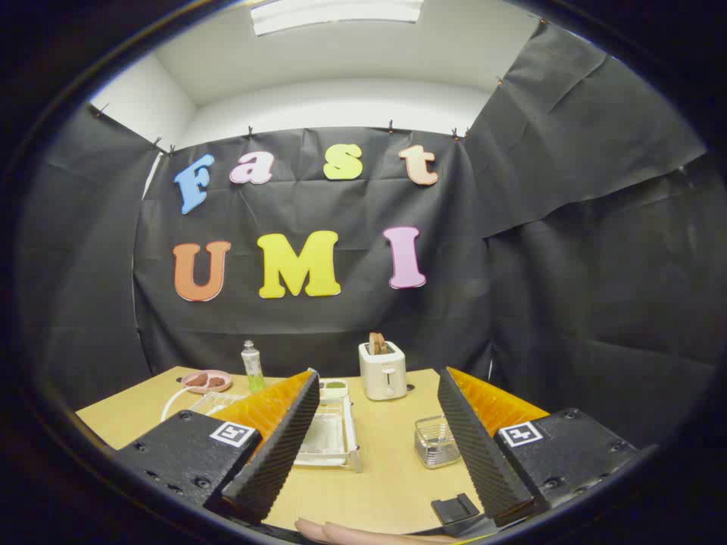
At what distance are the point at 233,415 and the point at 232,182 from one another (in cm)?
121.2

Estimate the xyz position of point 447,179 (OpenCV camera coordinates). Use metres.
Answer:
(0.426, -0.559, 1.122)

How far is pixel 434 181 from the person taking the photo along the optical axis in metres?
1.13

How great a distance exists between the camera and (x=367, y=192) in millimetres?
1084

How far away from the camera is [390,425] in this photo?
1.610ft

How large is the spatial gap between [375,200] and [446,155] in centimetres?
55.6

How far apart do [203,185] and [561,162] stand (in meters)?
1.49

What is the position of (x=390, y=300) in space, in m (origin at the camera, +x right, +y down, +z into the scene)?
(0.111, 0.132, 1.005)

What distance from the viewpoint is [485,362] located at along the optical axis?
0.98m

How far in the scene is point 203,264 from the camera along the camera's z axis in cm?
91.2

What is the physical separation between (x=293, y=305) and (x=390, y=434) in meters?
0.68

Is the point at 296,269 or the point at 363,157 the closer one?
the point at 296,269

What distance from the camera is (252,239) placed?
3.184 feet

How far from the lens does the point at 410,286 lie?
1.01m

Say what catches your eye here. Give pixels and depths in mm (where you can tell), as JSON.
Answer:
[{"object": "basket", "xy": [437, 442]}, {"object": "pale plate", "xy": [206, 381], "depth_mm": 661}, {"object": "clear bottle", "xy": [251, 368]}, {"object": "white toaster", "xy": [383, 370], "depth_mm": 636}, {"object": "wooden table", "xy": [391, 484]}, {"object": "dish rack", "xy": [329, 436], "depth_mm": 427}]

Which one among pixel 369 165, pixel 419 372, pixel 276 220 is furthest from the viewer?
pixel 369 165

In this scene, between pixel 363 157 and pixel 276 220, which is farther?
pixel 363 157

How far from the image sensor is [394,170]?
1117 millimetres
